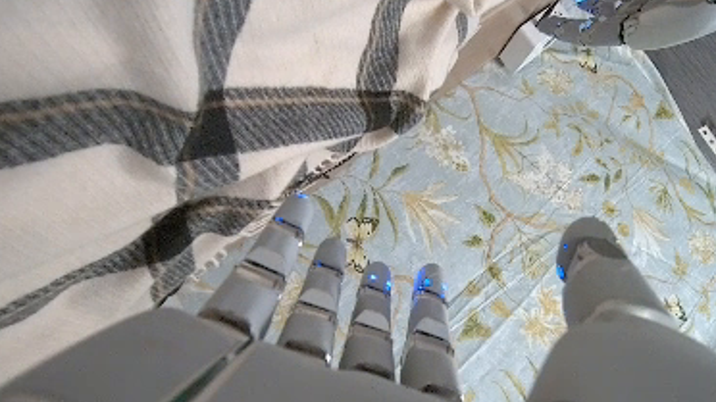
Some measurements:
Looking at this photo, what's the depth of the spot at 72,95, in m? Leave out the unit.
0.22
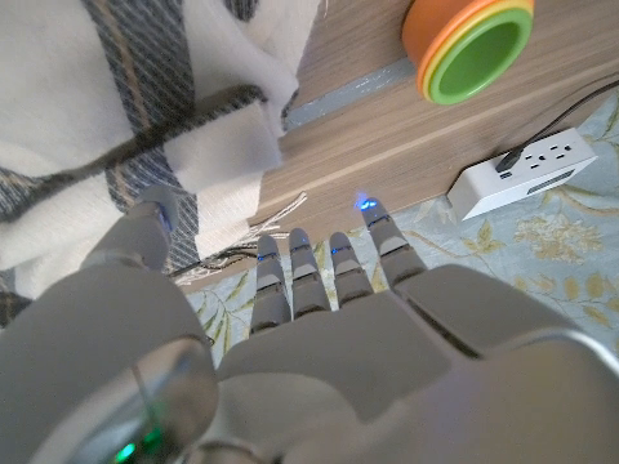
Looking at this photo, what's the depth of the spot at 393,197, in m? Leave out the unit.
0.42
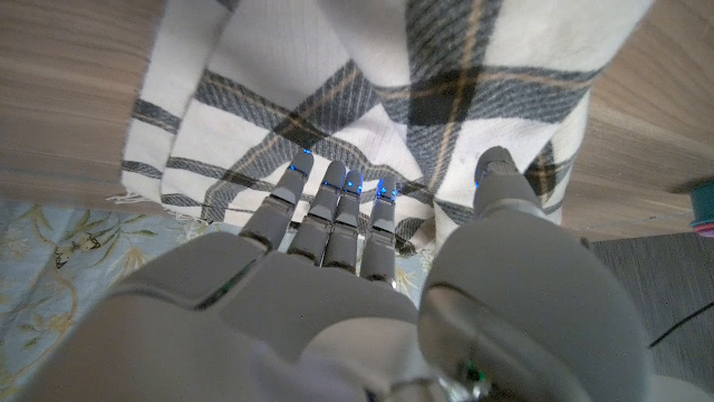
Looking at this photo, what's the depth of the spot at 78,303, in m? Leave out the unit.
0.54
